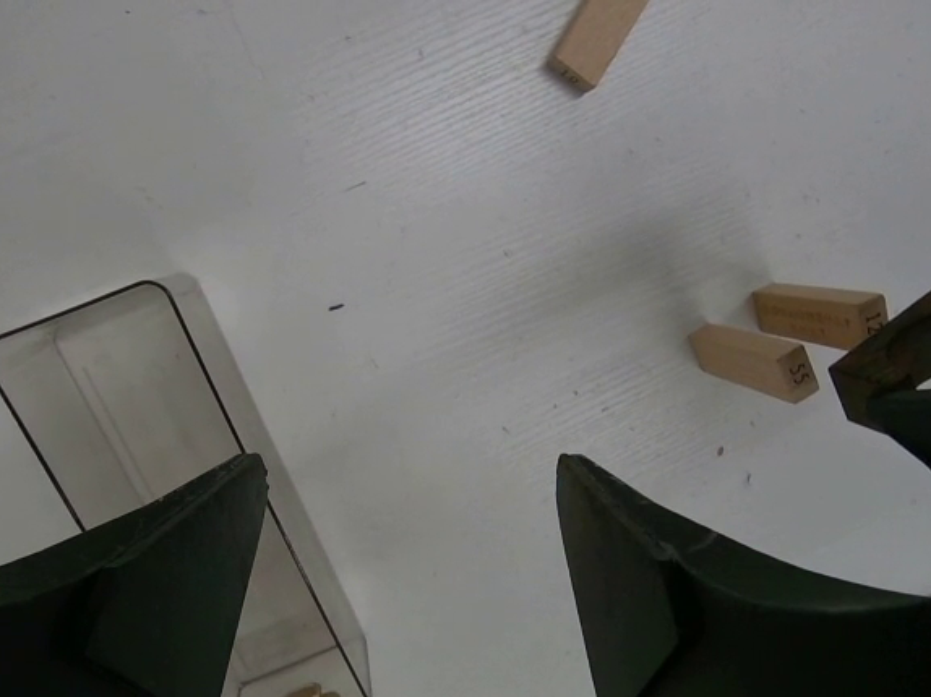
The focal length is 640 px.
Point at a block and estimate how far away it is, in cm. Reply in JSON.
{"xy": [771, 365], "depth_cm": 28.5}
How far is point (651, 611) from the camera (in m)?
0.085
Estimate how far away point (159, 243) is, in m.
0.299
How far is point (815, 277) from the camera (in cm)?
35.2
